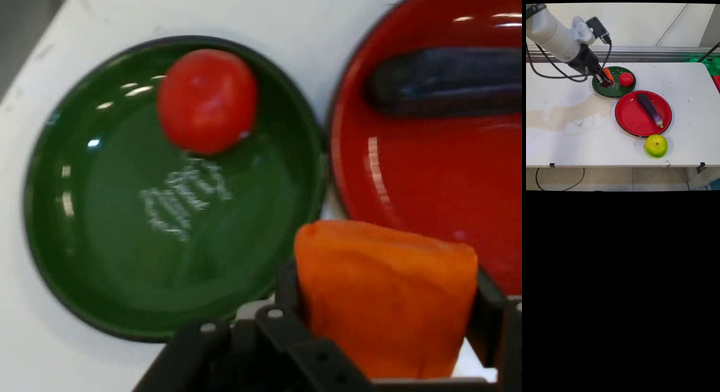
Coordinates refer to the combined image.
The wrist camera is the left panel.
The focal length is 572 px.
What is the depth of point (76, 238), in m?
0.437
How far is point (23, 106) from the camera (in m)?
0.483
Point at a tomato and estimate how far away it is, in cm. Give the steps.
Location: (206, 101)
Endpoints: (207, 49), (207, 154)
Size in the image = 154 − 49 = 105 px
Actual size ≈ 7.2 cm
Depth = focal length × actual size ÷ size in the image = 572 × 7.2 ÷ 105 = 39.2 cm
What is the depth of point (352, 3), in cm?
45.1
